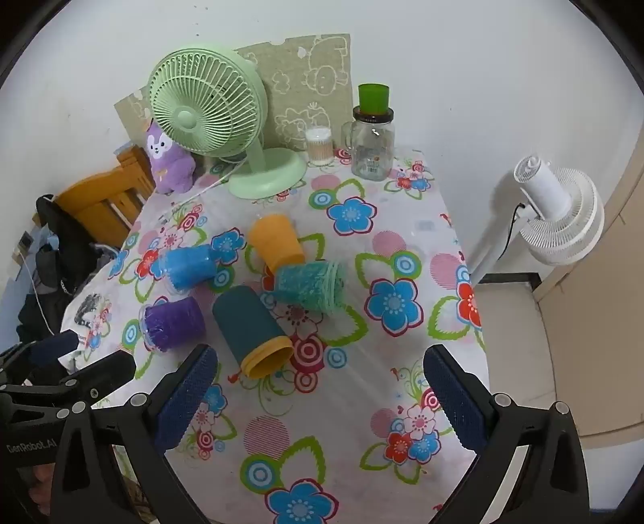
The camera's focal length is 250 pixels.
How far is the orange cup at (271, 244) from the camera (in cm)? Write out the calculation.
Physical size ≈ 6.0 cm
Edge pixels: (257, 250), (295, 235)
Size in pixels = sqrt((295 - 257)^2 + (250 - 235)^2) = 41 px
Distance = focal length * physical size / size in pixels = 250 * 6.0 / 41 = 36.6 cm
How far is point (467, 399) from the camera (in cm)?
6.8
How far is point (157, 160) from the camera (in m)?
0.445
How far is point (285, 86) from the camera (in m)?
0.409
